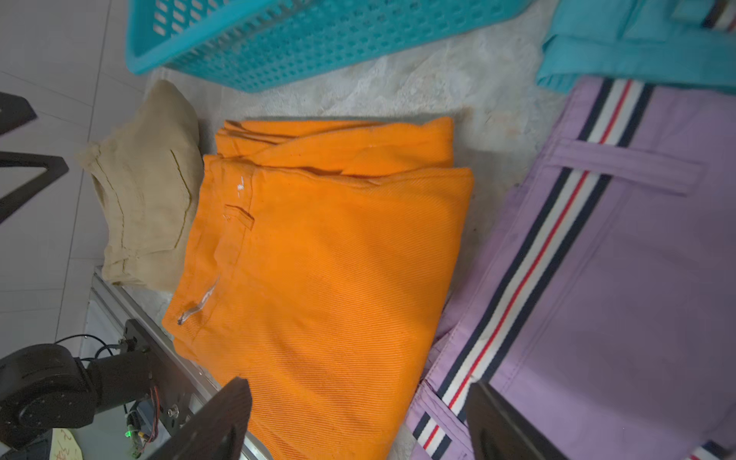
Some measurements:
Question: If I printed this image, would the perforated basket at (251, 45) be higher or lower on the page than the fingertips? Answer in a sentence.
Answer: The perforated basket at (251, 45) is higher in the image.

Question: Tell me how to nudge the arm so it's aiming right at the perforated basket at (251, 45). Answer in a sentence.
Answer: Move the gripper 8.5 cm to the left and 12.2 cm up.

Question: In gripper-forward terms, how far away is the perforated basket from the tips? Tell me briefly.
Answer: The perforated basket: 17.4 cm.

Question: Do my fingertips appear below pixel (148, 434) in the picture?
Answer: No.

